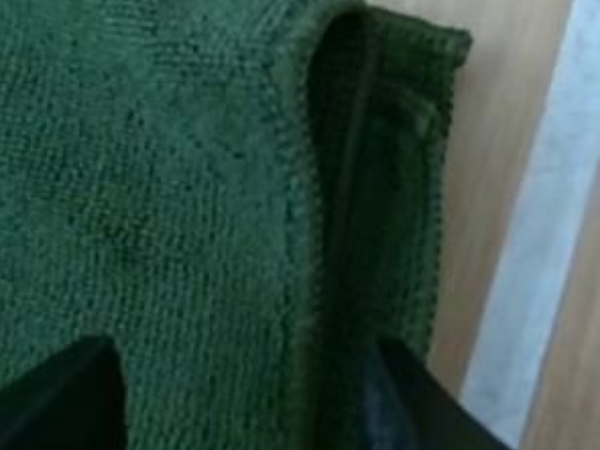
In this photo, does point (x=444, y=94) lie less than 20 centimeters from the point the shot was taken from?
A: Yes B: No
A

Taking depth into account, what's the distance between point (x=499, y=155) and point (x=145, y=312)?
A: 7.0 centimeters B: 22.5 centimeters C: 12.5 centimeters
A

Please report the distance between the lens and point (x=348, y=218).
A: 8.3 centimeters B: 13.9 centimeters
B

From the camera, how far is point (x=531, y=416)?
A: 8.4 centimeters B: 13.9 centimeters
B

